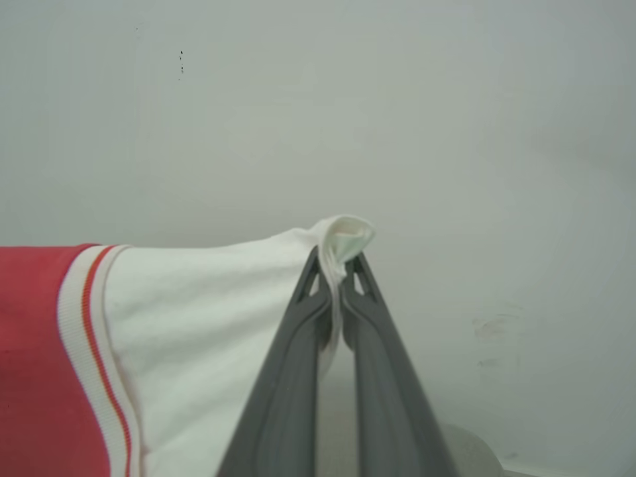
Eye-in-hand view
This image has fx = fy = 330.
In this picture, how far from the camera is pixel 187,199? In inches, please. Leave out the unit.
25.3
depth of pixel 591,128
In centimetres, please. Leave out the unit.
47.2
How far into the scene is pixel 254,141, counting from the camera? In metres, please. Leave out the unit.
0.576
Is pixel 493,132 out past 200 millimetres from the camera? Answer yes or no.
Yes
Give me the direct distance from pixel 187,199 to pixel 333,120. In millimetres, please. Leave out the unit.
324
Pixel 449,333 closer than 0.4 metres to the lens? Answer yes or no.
No
